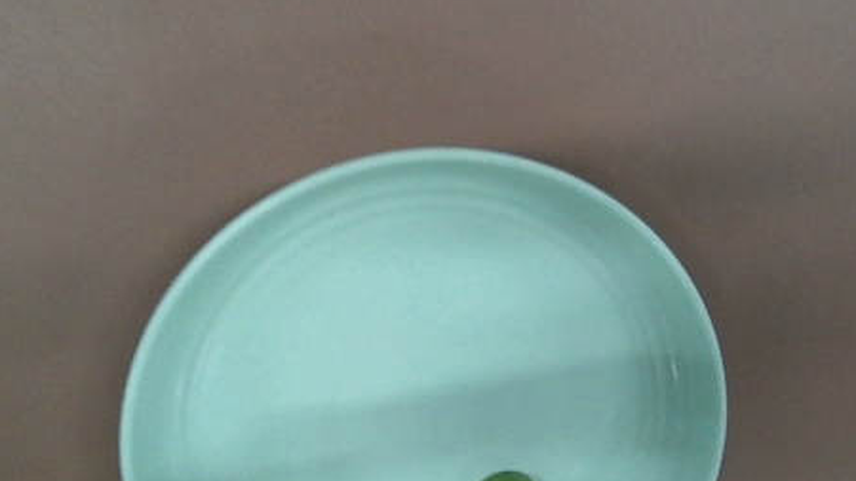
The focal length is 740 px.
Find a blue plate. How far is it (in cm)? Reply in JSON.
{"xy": [425, 322], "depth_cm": 24.9}
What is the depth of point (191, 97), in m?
0.225
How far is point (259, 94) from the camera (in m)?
0.227
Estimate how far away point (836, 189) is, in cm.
26.5
